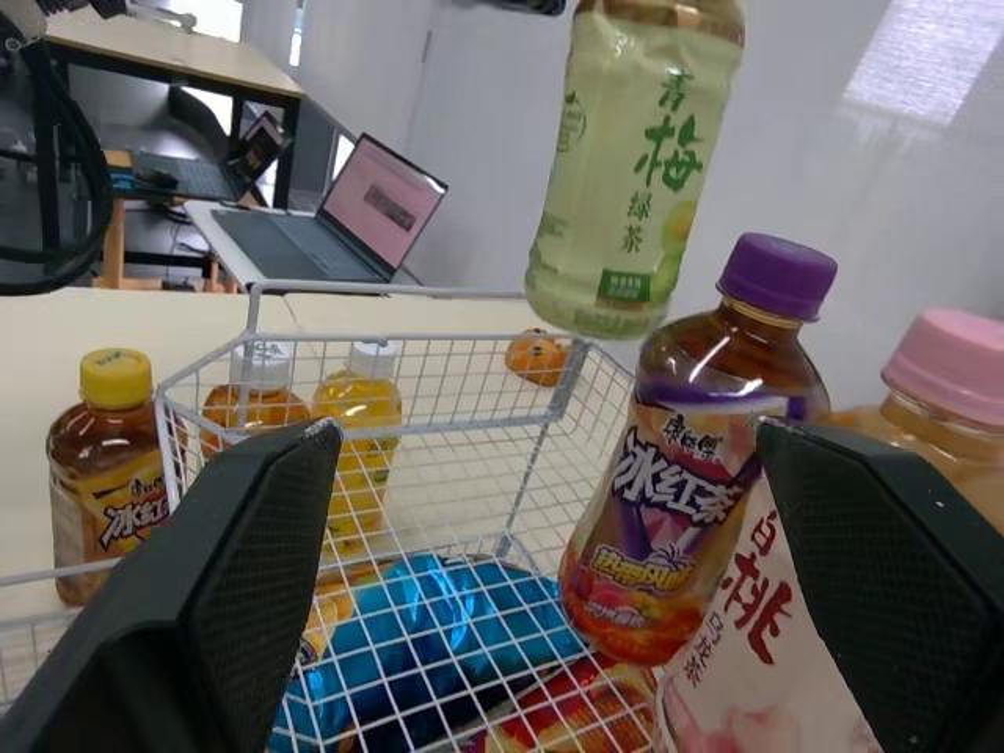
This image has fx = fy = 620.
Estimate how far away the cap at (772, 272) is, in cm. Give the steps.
True size: about 3.1 cm
Endpoints: (731, 257), (825, 293)
Size in the image = sqrt((825 - 731)^2 + (293 - 257)^2) = 101 px
Distance = focal length * true size / size in the image = 620 * 3.1 / 101 = 19.0 cm
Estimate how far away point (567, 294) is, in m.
0.227
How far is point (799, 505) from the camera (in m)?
0.093
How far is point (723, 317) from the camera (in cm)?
20.9
